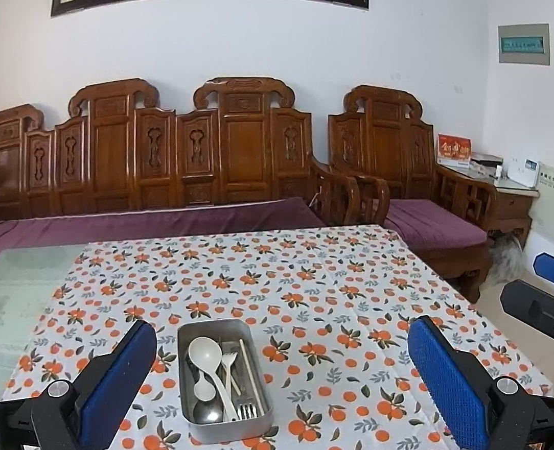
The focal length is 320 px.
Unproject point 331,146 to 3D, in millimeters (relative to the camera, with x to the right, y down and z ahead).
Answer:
(298, -433, 1675)

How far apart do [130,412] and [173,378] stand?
0.097 meters

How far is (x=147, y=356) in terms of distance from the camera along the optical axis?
10.4cm

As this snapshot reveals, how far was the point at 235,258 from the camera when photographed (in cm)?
83.9

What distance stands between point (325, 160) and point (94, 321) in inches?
58.53

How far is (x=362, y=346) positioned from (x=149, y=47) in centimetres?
164.9

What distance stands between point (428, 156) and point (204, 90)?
53.35 inches

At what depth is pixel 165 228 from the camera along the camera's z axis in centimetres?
129.4

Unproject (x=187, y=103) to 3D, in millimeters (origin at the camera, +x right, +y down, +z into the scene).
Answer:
(-473, -638, 1523)

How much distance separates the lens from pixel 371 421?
0.383 metres

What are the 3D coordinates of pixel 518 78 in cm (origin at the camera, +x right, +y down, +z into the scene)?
(162.0, -100.3, 147.7)

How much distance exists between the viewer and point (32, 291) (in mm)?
619

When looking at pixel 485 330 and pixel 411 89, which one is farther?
pixel 411 89

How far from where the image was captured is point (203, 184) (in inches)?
61.25

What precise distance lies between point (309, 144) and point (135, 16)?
1.211 meters

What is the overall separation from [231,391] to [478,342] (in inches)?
19.49

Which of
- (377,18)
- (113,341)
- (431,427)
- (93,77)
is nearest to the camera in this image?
(431,427)

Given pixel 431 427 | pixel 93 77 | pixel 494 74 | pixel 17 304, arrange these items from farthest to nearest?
pixel 494 74, pixel 93 77, pixel 17 304, pixel 431 427

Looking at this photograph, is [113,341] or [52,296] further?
[52,296]

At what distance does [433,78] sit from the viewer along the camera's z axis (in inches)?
67.10

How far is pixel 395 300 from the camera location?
0.672 metres

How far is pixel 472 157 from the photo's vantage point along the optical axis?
70.42 inches

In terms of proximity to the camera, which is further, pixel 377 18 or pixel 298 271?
pixel 377 18
